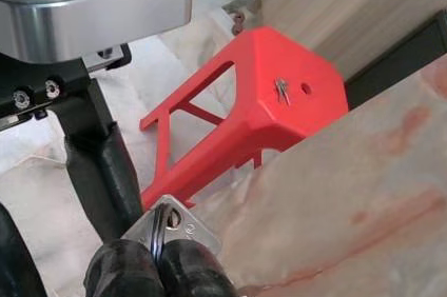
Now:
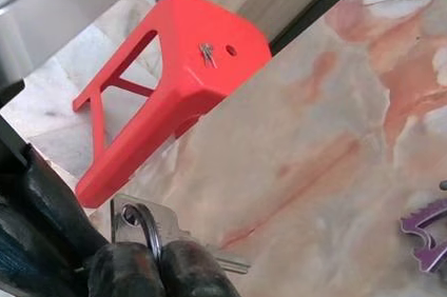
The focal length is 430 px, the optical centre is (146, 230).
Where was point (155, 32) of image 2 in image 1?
[231, 63]
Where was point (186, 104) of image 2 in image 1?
[254, 137]
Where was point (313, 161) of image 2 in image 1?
[393, 212]
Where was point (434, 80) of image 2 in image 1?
out of view
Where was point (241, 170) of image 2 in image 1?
[315, 210]
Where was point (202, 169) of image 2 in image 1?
[273, 204]
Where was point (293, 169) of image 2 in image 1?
[371, 217]
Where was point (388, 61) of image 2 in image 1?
out of view
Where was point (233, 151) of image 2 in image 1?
[308, 191]
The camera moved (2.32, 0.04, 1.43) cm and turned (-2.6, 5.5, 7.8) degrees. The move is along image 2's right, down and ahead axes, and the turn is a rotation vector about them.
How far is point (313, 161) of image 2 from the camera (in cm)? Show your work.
In image 1: (393, 212)
Lens distortion: small
Without the rotation = (393, 212) rotated by (2.6, -5.5, -7.8) degrees = (336, 165)
Parallax in x = 336 - 313 = 23 px
Pixels from centre = 336 - 146 = 190 px
Depth = (focal length * move right - pixels from centre * move ahead) / parallax = (430 * 2.32 - 190 * 1.43) / 23 = (997.6 - 271.7) / 23 = 725.9 / 23 = 31.6 cm
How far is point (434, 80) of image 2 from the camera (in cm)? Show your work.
In image 1: out of view, so can't triangulate
Estimated depth ~ 24.7 cm
